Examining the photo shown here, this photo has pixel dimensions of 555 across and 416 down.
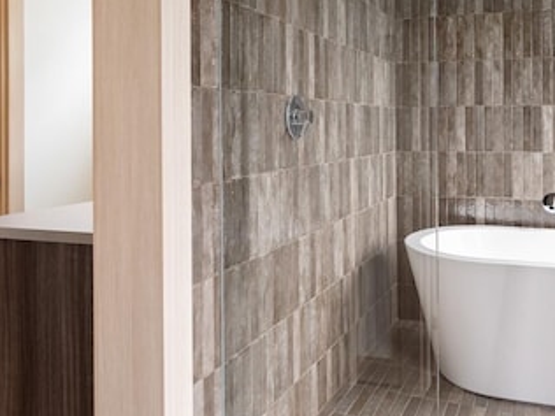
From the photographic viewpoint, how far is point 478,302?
2146 mm

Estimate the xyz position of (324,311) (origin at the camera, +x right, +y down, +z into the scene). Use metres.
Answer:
(0.15, 0.32, 1.84)

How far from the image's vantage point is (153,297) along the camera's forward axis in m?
1.39

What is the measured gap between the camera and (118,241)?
143 cm

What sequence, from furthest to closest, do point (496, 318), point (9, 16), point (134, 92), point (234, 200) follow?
point (9, 16)
point (496, 318)
point (234, 200)
point (134, 92)

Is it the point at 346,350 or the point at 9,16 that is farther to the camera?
the point at 9,16

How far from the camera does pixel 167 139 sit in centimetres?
137

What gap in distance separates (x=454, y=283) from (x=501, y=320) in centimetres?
26

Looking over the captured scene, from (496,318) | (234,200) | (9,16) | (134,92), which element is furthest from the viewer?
(9,16)

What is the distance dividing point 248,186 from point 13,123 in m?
2.09

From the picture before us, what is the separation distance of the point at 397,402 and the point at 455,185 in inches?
29.4

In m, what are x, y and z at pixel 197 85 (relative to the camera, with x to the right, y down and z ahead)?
(-0.19, -0.30, 1.48)

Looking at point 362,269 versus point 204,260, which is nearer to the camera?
point 204,260

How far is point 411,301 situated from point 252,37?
0.93 m

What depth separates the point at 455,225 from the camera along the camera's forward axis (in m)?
2.06

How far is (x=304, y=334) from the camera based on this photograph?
1.83 m

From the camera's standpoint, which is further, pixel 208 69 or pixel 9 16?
pixel 9 16

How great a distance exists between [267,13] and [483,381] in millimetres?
1522

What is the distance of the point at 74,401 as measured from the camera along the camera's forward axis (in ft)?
5.80

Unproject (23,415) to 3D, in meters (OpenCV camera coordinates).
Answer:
(-0.70, 0.59, 1.87)

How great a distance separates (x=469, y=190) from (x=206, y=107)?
3.43 ft

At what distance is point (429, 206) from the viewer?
6.11 ft

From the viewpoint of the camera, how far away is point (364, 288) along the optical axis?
185 centimetres
